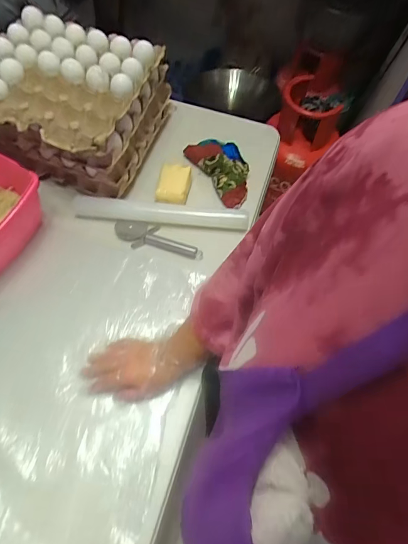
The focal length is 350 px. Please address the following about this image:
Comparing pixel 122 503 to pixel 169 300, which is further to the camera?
pixel 169 300

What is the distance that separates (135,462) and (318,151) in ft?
3.802

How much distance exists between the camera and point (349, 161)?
9.11 inches

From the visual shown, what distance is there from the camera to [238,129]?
3.046 feet

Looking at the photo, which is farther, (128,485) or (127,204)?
(127,204)

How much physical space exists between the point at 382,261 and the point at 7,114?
649 millimetres

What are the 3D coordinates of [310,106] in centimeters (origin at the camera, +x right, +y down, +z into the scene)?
(35.7, -55.5, 118.9)

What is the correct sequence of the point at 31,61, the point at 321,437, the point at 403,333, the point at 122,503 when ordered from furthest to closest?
the point at 31,61 > the point at 122,503 > the point at 321,437 > the point at 403,333

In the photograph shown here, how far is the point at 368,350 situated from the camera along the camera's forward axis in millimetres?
183

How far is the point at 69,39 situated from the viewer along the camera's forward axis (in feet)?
2.143

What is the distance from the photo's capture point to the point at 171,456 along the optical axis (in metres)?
0.529

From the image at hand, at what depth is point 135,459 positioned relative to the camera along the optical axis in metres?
0.527

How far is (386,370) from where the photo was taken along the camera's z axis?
17.2 cm

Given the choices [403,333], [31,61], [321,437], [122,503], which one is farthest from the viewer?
[31,61]

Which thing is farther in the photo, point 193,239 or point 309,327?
point 193,239

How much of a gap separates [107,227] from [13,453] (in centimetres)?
41.1

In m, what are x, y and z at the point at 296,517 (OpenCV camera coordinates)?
(0.052, 0.139, 0.201)

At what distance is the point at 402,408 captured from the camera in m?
0.166

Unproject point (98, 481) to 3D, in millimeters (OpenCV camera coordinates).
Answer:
(-153, 303, 513)

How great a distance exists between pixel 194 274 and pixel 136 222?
0.528ft

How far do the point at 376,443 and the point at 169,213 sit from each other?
0.579m

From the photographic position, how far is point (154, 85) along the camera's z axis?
28.94 inches

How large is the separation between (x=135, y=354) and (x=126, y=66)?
49.4cm
